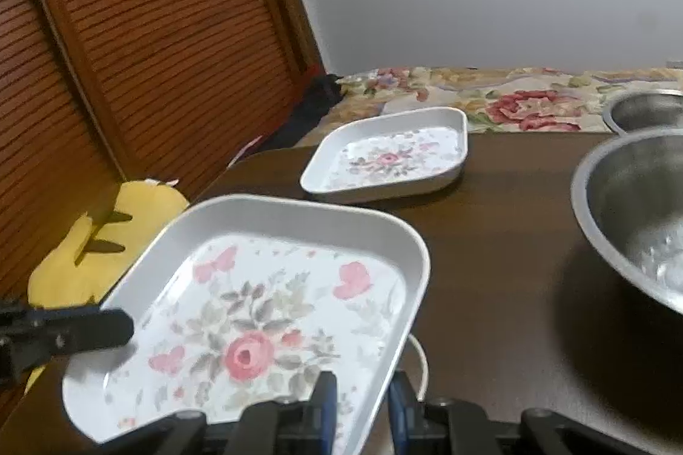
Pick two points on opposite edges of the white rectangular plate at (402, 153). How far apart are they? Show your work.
Actual span ≈ 15.4 cm
Opposite edges: (305, 170), (467, 143)
Span in pixels = √((467 − 305)² + (170 − 143)²) = 164 px
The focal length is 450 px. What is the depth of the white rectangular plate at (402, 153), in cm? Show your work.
Depth = focal length × actual span ÷ span in pixels = 450 × 15.4 ÷ 164 = 42.3 cm
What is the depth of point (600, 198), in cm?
22.3
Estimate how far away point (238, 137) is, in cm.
116.5
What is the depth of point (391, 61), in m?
2.173
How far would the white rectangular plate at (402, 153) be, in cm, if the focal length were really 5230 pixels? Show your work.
Depth = focal length × actual span ÷ span in pixels = 5230 × 15.4 ÷ 164 = 491.1 cm
